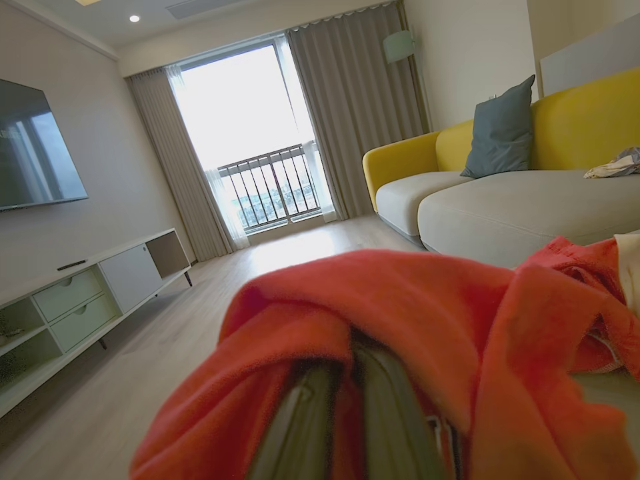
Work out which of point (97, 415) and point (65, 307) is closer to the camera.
point (97, 415)

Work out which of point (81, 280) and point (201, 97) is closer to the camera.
point (81, 280)

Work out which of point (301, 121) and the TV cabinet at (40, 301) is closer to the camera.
TV cabinet at (40, 301)

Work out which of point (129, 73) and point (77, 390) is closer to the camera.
point (77, 390)

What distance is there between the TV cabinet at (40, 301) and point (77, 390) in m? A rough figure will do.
0.4

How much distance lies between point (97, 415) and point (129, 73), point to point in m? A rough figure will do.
3.1

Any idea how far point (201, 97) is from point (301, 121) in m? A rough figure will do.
1.0

